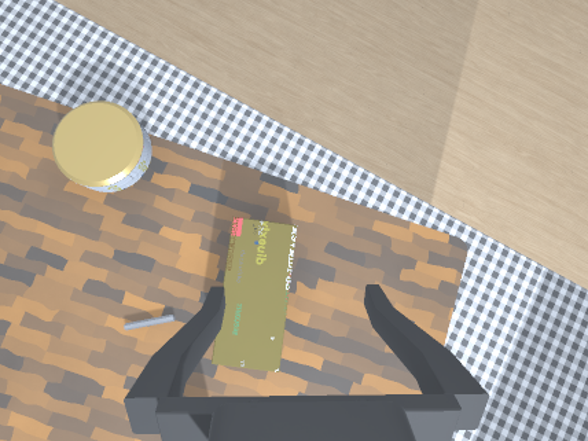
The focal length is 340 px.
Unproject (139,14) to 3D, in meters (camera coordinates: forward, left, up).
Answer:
(1.291, 0.610, 0.815)

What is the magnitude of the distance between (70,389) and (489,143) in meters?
1.509

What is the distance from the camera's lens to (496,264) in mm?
370

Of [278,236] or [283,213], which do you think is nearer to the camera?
[278,236]

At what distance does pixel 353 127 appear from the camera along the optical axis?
1325 mm

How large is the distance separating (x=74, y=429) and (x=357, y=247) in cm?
32.3

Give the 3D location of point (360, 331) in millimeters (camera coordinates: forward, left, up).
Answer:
(349, -66, -111)

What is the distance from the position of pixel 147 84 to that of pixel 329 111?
104.8 centimetres

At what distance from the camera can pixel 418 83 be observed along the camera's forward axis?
136.9 centimetres

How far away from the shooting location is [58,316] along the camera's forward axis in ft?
1.057

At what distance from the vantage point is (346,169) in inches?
14.40

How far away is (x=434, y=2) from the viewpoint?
4.640ft

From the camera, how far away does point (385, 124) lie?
1.338 m

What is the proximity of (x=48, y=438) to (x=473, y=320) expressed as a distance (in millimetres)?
427

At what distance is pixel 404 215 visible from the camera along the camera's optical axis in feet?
1.202

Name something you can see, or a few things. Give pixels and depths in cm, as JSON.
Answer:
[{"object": "box", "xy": [256, 294], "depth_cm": 30.2}, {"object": "can", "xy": [102, 146], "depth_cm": 30.9}]
